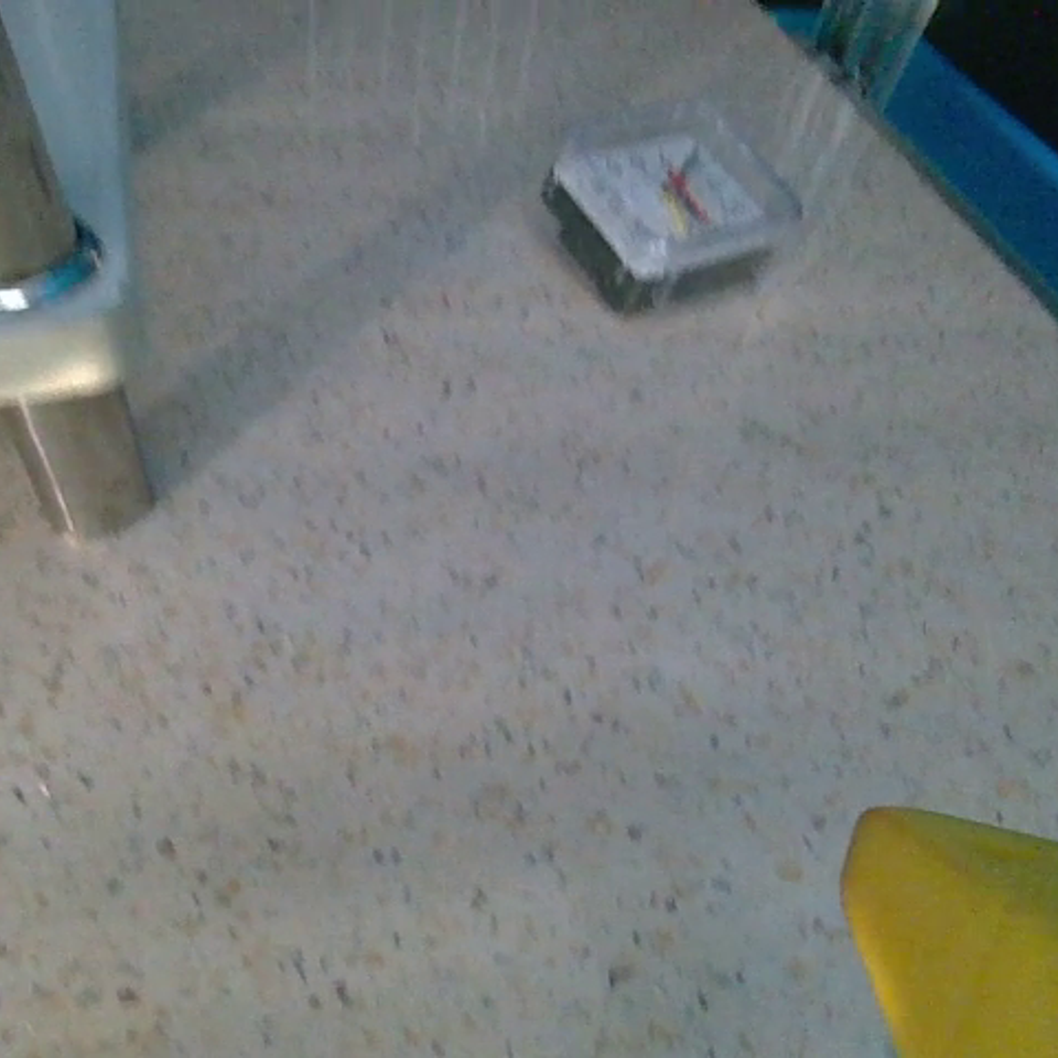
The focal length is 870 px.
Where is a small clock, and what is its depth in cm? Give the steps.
Location: (671, 210)
Opposite edges: (563, 241), (770, 167)
Apparent size = sqrt((770 - 563)^2 + (241 - 167)^2) = 220 px
Actual size: about 6.6 cm
Distance from the camera = focal length * actual size / apparent size = 870 * 6.6 / 220 = 26.1 cm
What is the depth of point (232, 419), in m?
0.224
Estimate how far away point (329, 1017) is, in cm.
14.1
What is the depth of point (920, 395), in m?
0.244
